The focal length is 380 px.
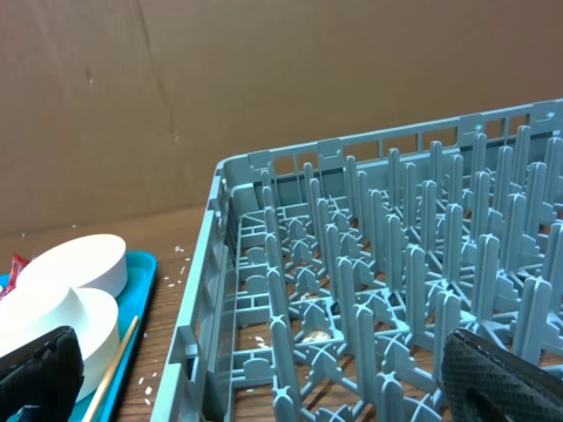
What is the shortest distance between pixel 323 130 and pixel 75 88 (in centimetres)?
37.6

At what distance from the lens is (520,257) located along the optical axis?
1.218ft

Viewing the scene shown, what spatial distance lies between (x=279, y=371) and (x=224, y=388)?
0.053 m

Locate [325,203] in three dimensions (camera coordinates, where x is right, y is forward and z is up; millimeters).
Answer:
(54, 477, 9)

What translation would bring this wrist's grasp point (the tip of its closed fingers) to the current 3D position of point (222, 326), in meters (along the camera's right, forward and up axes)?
(-0.042, 0.208, -0.058)

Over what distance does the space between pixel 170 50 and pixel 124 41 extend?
0.065 m

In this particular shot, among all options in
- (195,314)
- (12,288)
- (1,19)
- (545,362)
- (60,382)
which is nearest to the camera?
(60,382)

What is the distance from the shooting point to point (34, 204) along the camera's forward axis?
62.6 cm

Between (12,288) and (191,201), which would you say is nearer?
(12,288)

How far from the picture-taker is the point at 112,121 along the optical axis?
56.9cm

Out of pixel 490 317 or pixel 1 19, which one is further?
pixel 1 19

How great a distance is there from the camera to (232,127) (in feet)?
1.905

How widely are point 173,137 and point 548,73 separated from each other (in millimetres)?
560

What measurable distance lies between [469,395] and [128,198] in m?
0.622

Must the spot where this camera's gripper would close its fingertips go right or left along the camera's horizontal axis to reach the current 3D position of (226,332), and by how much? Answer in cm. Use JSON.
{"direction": "left", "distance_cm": 4.1}

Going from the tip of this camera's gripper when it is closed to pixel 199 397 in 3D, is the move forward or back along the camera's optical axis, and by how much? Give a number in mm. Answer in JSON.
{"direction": "forward", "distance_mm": 140}

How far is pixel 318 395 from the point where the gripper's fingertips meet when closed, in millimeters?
221

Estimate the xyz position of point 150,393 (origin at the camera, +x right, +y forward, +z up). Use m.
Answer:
(-0.108, 0.308, -0.151)

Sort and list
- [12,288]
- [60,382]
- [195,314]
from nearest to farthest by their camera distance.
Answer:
[60,382] < [195,314] < [12,288]

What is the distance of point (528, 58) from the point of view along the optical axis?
0.554 metres

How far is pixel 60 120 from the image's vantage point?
0.565 m

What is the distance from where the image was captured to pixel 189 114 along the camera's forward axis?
0.570m

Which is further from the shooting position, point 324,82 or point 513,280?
point 324,82

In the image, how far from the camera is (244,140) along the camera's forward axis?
23.26 inches

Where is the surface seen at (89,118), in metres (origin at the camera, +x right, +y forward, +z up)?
(-0.295, 0.566, 0.142)

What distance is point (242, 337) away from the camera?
13.79 inches

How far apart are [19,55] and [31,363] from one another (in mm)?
611
